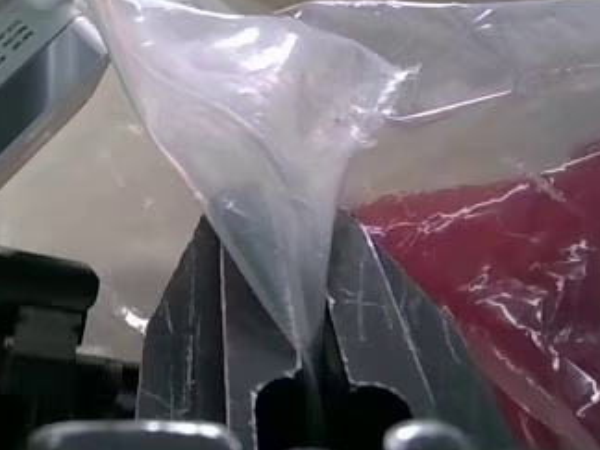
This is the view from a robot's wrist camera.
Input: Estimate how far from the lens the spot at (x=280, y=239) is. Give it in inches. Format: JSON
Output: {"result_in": 3.4}
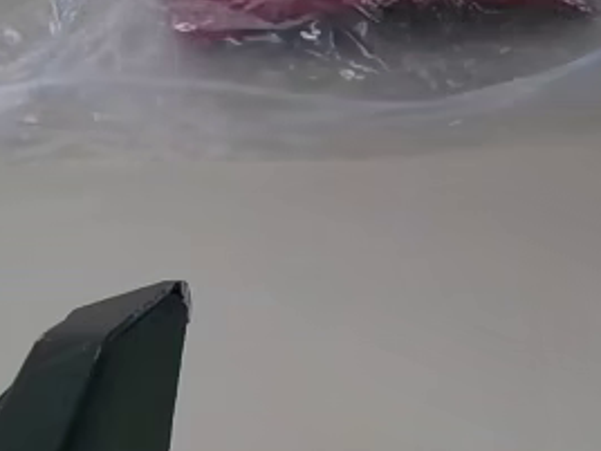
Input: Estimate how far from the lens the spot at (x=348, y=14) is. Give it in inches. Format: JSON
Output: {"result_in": 10.7}
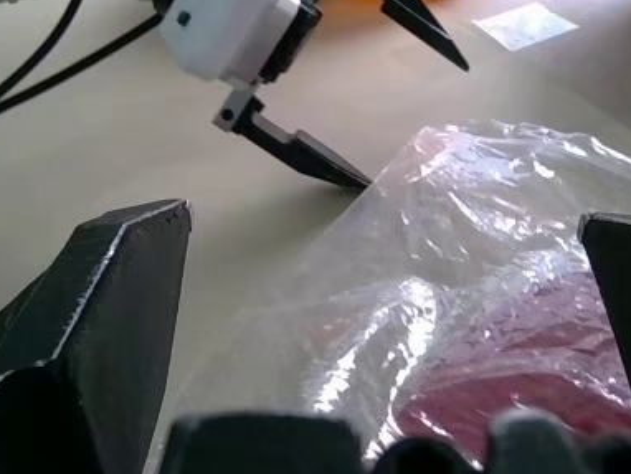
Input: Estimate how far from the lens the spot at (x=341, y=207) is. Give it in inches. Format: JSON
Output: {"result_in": 10.9}
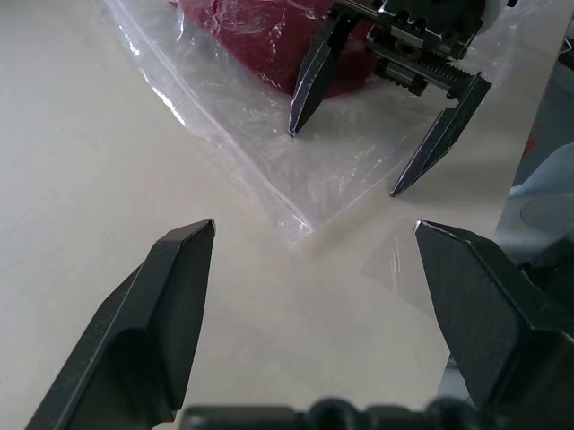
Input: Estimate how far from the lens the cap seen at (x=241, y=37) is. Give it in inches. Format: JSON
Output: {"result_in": 8.3}
